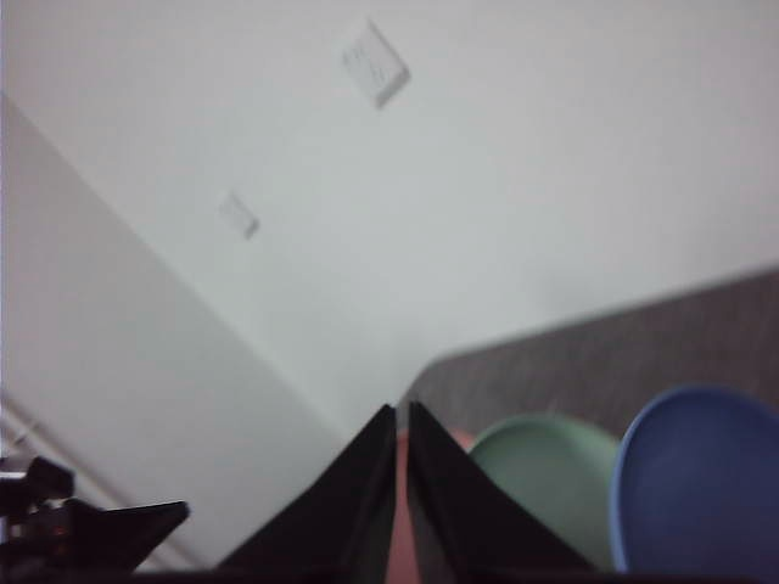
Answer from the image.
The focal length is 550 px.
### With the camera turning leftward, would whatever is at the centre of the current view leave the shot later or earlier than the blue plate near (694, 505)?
Later.

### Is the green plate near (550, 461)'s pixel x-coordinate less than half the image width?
No.

